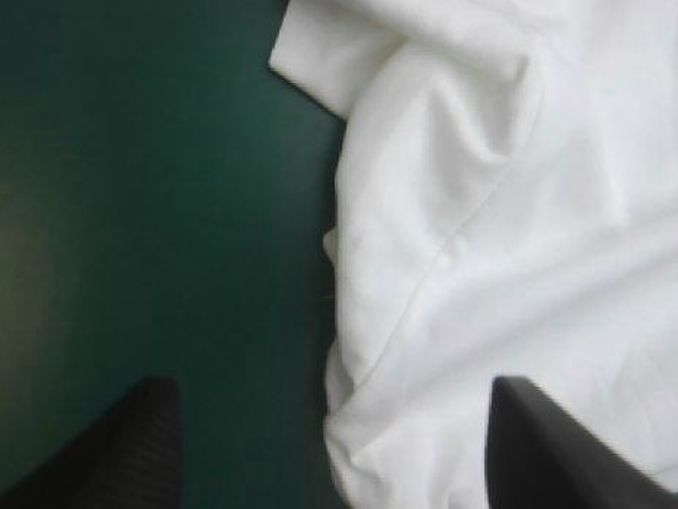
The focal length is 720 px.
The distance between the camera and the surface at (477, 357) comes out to 25 centimetres.
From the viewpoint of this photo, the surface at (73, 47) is 25 centimetres away.
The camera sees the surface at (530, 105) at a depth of 22 centimetres.
